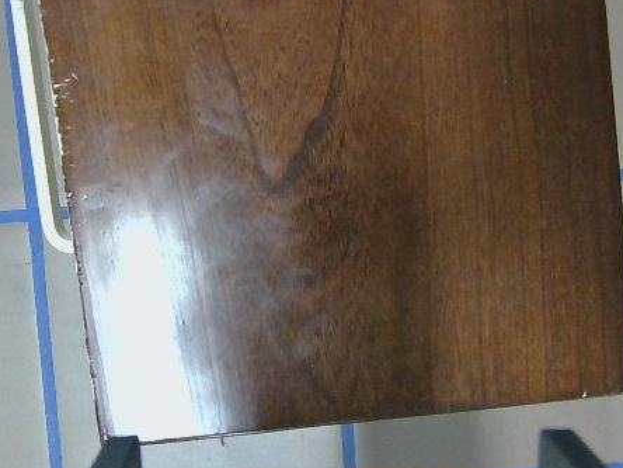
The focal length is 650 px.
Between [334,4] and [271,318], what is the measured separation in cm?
14.9

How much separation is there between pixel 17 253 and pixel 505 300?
0.388m

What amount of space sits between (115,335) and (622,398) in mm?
419

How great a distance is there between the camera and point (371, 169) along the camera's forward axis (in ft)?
0.997

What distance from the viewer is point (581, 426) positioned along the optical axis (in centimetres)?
53.8

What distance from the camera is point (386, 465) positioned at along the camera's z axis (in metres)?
0.538

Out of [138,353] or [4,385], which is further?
[4,385]

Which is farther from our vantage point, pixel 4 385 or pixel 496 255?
pixel 4 385

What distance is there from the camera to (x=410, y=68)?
0.981 feet

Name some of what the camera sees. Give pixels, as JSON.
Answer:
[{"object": "cream handle", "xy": [41, 114]}]

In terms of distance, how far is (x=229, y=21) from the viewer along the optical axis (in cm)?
29.5

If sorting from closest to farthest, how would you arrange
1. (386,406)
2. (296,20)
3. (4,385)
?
(296,20)
(386,406)
(4,385)

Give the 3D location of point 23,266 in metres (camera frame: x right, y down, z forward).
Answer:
(-0.233, 0.026, 0.519)

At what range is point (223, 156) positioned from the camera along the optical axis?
11.89 inches

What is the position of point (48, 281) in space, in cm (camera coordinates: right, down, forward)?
(-21.3, 3.9, 52.0)

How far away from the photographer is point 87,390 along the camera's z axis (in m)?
0.530

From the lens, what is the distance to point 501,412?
53.5 centimetres

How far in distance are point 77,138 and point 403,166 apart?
6.01 inches
